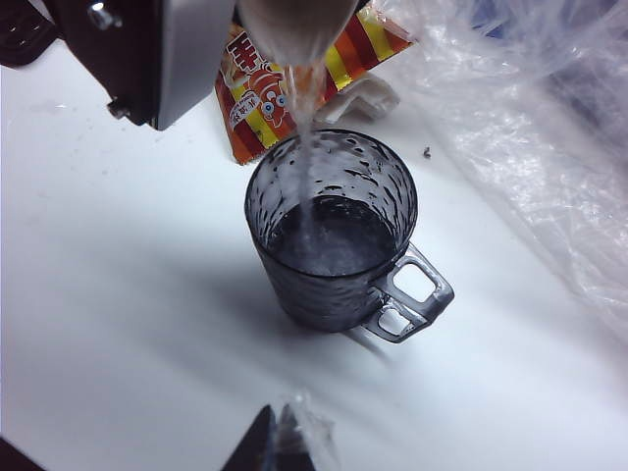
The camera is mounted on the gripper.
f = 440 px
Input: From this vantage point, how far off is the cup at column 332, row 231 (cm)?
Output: It's about 28 cm away.
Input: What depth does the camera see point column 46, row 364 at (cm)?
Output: Point column 46, row 364 sits about 26 cm away.
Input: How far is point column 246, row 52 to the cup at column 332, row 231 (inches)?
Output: About 5 in.
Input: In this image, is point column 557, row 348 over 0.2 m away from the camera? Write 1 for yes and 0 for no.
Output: 1
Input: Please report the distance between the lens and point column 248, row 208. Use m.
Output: 0.20 m from the camera.
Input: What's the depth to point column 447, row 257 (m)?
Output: Estimated at 0.28 m.
